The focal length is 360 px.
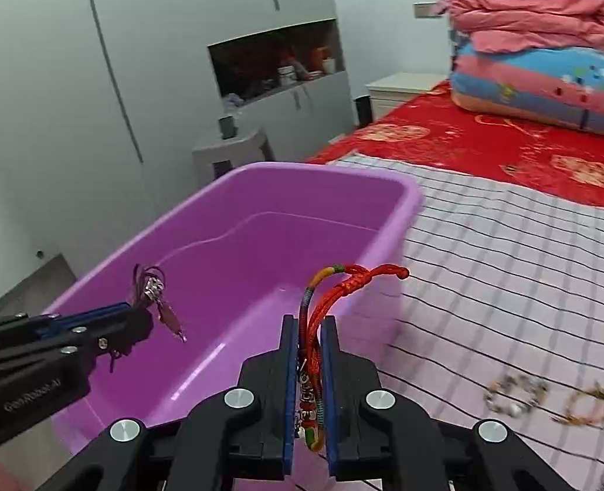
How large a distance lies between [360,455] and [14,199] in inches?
88.07

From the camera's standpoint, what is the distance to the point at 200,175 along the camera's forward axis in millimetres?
1526

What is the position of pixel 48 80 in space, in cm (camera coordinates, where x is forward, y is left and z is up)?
(109.0, 103.7, 67.5)

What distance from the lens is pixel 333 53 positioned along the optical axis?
2.250 meters

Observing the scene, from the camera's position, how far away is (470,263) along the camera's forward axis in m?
0.495

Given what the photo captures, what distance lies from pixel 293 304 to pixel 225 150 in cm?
107.0

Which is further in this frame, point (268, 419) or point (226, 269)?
point (226, 269)

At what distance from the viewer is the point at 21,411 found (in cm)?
8.0

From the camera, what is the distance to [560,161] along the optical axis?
2.361ft

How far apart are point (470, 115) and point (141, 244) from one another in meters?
1.099

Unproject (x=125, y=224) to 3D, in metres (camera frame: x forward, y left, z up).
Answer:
(1.561, 0.836, 0.100)

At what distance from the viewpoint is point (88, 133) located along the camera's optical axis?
1302 mm

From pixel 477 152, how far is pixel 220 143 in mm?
1005

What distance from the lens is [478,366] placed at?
14.12 inches

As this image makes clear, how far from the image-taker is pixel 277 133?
2.056m

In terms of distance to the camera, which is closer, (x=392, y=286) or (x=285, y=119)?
(x=392, y=286)

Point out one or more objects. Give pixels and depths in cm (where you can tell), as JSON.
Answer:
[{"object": "checked cloth", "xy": [568, 268], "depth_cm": 43.9}, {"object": "red braided bracelet", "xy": [339, 283]}]

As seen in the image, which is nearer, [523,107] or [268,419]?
[268,419]
